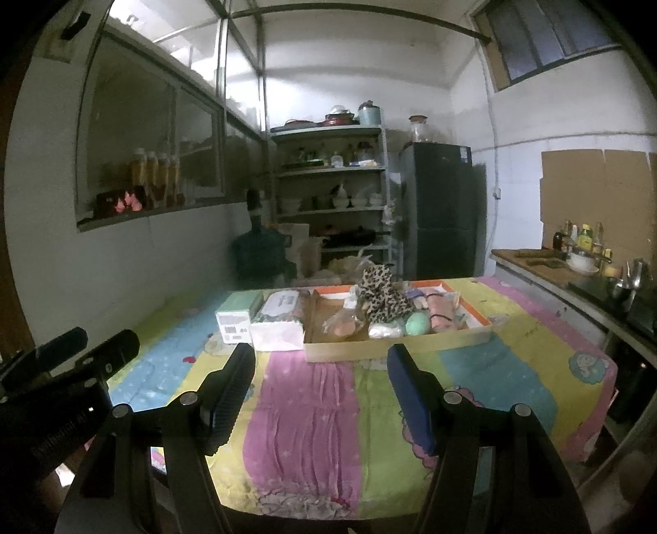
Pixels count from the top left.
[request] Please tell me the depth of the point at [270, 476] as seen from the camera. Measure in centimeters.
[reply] Approx. 20.1 centimeters.
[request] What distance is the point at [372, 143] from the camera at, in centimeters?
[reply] Approx. 214.0 centimeters.
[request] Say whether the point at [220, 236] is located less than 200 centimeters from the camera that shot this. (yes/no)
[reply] Yes.
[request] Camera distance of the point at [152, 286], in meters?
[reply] Approx. 0.583 meters.
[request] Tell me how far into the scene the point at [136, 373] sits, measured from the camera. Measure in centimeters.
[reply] Approx. 32.2 centimeters.
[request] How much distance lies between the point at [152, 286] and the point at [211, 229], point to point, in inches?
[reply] Approx. 18.0 inches.
